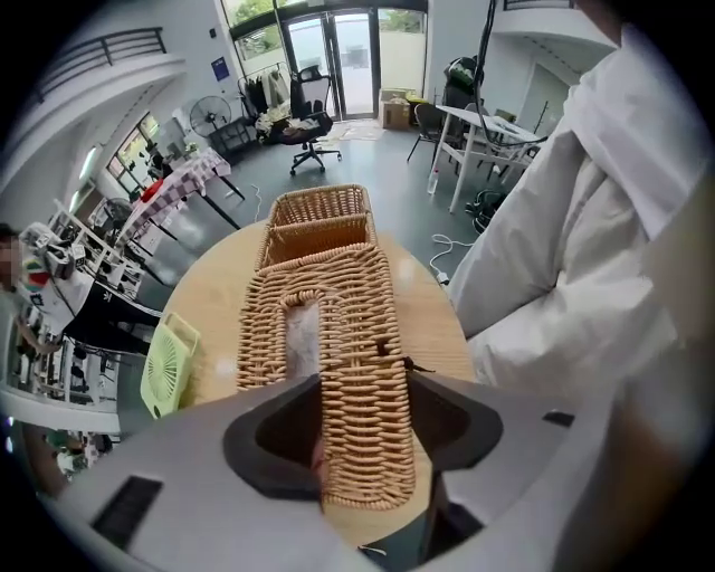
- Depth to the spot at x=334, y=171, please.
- 1.62 m.
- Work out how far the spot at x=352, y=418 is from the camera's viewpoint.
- 0.08 m.
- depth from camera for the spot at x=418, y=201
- 1.31 m.
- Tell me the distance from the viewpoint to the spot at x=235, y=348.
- 0.21 m.
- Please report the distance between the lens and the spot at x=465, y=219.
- 1.19 m.
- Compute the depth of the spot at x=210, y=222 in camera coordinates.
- 1.52 m.
